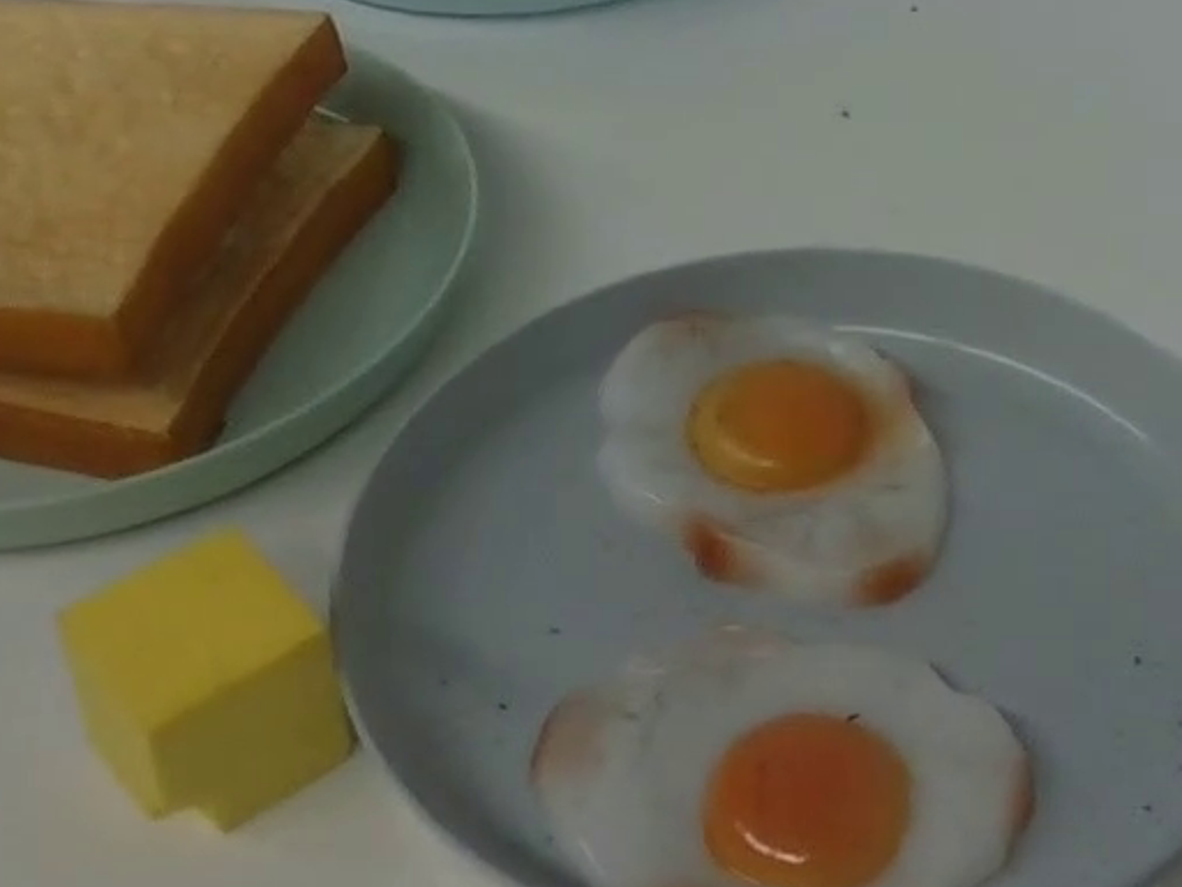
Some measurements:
Question: How wide should I open the fingers to get around the yellow cube?
A) 4.9 cm
B) 7.5 cm
Answer: A) 4.9 cm

Question: camera to the yellow cube distance pls
A) 16.4 cm
B) 35.8 cm
C) 78.0 cm
Answer: B) 35.8 cm

